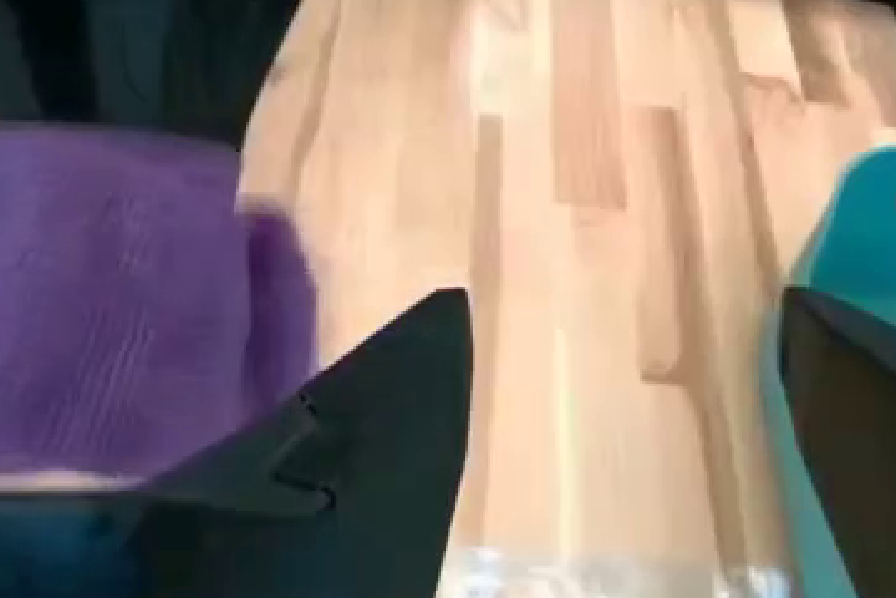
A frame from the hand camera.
Is the roll located at [85, 327] right of the gripper or left of it?
Answer:
left
Please estimate how far the roll located at [85, 327] lies ahead of the gripper tips along its pointing axis.
Answer:
12 millimeters
